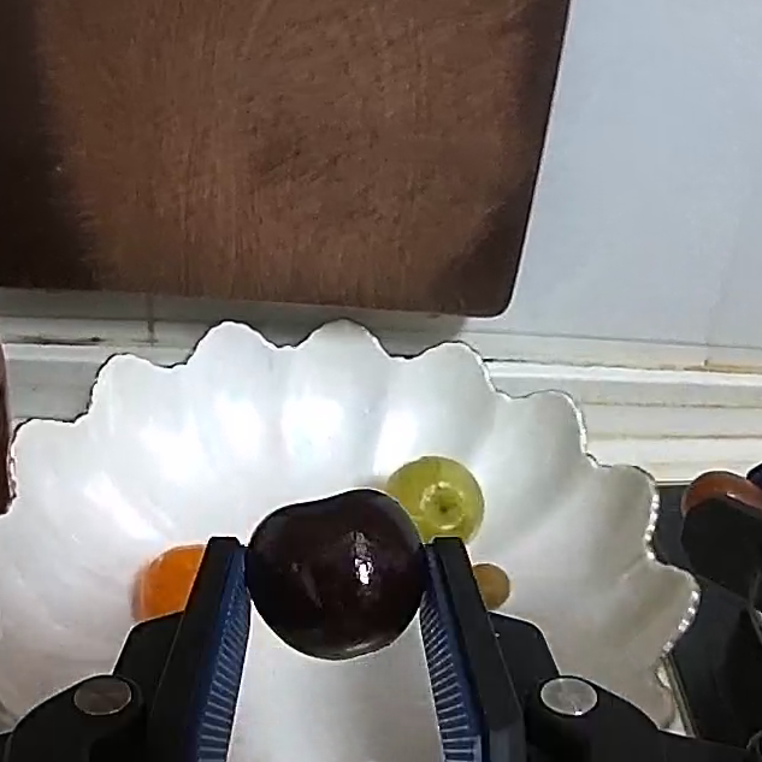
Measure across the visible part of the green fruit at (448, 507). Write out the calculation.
Actual size: about 4.4 cm
Opposite edges: (412, 461), (472, 538)
Size in the image = sqrt((472 - 412)^2 + (538 - 461)^2) = 98 px
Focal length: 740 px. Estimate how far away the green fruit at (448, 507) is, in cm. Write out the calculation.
Depth = focal length * actual size / size in the image = 740 * 4.4 / 98 = 33.2 cm
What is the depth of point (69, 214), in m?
0.328
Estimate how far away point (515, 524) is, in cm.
34.8
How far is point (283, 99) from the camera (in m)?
0.303
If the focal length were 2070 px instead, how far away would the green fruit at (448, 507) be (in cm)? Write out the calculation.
Depth = focal length * actual size / size in the image = 2070 * 4.4 / 98 = 92.9 cm
